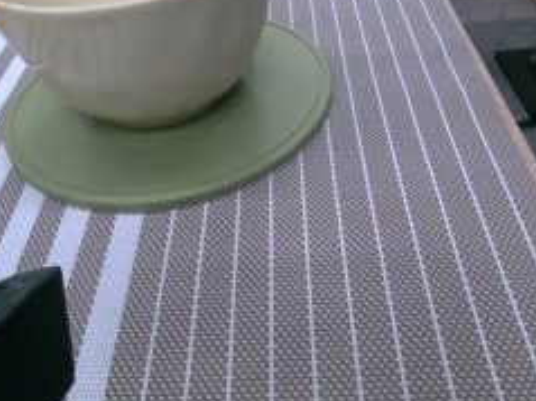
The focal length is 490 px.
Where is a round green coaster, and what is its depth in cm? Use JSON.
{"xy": [162, 153], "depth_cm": 21.0}
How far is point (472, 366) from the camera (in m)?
0.142
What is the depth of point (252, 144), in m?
0.208
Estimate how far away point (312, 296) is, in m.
0.163
